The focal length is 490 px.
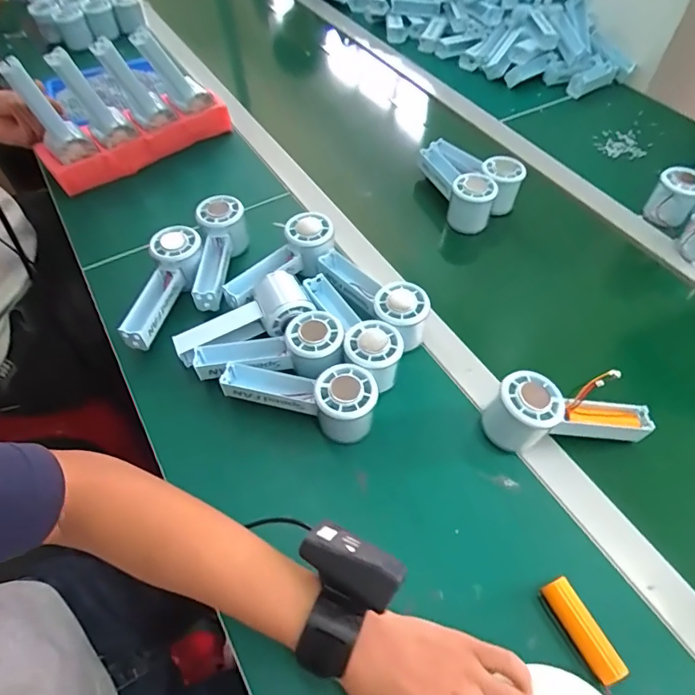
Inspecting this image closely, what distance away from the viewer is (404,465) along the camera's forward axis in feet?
1.505

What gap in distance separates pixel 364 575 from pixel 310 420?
0.190 metres

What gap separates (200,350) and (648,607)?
0.462 m

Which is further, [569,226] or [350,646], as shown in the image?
[569,226]

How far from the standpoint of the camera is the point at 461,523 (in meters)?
0.426

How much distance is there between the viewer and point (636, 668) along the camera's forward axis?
0.369 metres

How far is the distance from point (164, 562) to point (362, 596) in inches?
5.53

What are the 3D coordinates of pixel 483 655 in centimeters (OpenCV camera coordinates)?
(9.2, 20.9, 33.0)

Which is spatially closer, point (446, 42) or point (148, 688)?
point (148, 688)

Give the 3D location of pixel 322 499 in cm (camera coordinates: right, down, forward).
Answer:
(-2.4, 14.4, 46.0)

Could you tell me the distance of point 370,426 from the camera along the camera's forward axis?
0.473 meters

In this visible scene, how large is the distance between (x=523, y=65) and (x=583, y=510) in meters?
0.825

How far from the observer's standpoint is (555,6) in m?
0.928

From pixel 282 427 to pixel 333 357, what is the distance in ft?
0.294

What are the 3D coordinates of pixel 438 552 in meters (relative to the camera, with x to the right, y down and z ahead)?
(0.078, 0.175, 0.416)

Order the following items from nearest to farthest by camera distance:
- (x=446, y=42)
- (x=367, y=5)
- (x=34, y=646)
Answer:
(x=34, y=646)
(x=446, y=42)
(x=367, y=5)

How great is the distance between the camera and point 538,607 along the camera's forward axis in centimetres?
38.7

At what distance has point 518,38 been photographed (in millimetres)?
903

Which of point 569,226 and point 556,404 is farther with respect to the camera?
point 569,226

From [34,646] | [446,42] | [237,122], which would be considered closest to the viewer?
[34,646]

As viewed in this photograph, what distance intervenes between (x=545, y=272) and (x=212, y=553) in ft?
3.897

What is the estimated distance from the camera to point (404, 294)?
1.689 feet

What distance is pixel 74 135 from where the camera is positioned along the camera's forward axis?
2.252 feet
